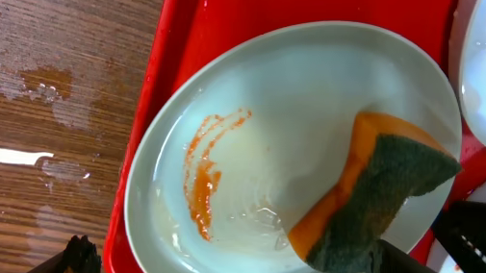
Input: Suppose a hand presses on the camera-view right side of the sponge at 400,164 and shoves it sideways; will the sponge at 400,164 go away from the gripper or toward the gripper?
Output: Toward the gripper
Input: Looking at a transparency of this image from the side where it reads correctly, is the sponge at 400,164 to the left or right?
Output: Right
